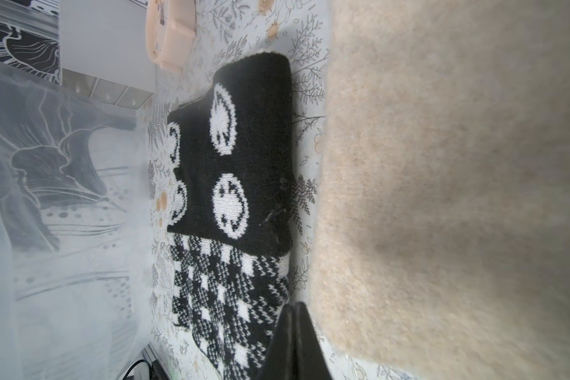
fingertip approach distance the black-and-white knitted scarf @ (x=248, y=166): 11.2cm.
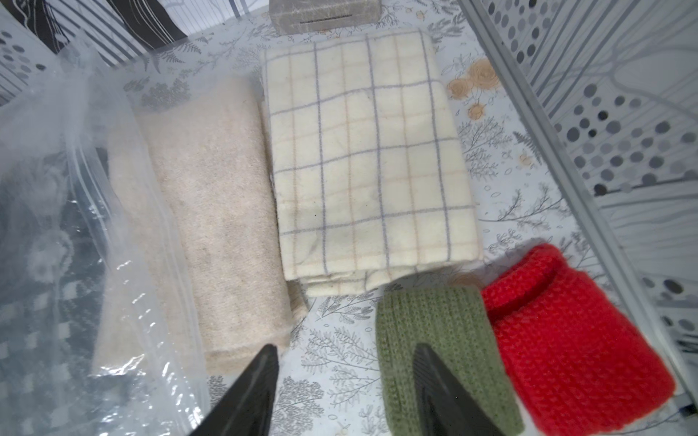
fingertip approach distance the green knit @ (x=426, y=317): 9.7cm.
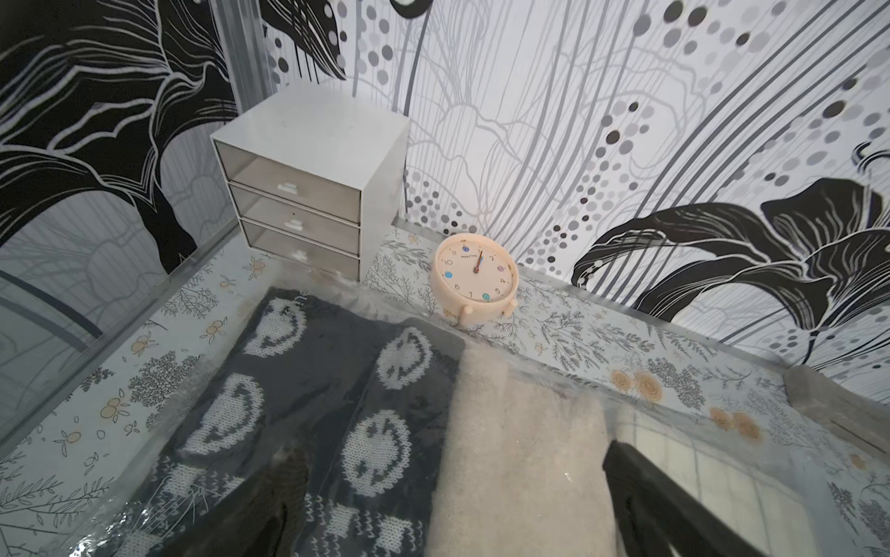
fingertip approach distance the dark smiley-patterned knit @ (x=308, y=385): 18.8cm.
